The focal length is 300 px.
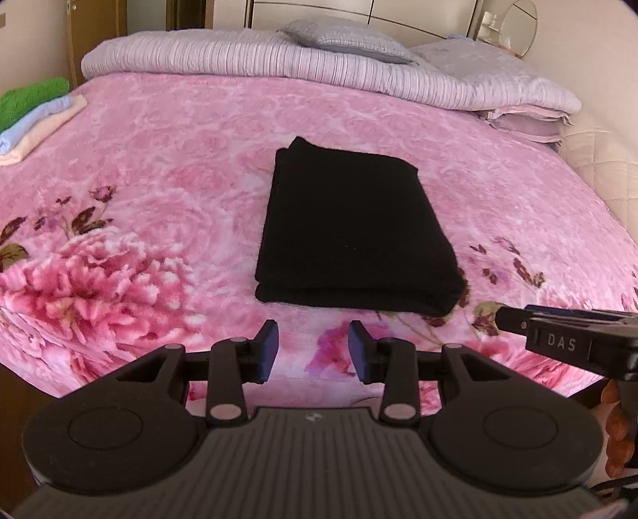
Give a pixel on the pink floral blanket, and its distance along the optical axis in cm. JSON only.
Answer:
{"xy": [159, 168], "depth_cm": 41.5}

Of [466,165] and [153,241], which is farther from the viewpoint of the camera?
[466,165]

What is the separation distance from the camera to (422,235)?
30.9 centimetres

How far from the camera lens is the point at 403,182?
14.76 inches

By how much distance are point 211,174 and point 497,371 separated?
1.424 ft

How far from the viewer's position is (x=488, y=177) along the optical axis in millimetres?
597

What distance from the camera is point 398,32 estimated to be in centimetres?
176.6

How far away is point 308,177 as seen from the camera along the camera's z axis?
1.133ft

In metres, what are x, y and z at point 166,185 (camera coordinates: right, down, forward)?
(-0.212, -0.100, 0.385)

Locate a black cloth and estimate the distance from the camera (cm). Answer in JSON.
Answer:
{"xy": [351, 231], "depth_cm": 29.8}

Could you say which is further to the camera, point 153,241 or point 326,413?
point 153,241

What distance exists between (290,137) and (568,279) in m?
0.591

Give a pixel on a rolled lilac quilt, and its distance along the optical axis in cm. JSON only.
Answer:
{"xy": [278, 60], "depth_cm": 77.2}

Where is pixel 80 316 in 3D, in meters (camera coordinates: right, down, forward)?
(-0.237, 0.063, 0.231)

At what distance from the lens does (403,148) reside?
2.000 ft

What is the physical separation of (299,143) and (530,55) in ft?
6.349

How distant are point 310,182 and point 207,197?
0.146 m

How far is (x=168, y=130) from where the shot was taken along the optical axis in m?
0.518

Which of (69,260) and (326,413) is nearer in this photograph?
(326,413)

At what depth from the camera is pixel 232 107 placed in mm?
628
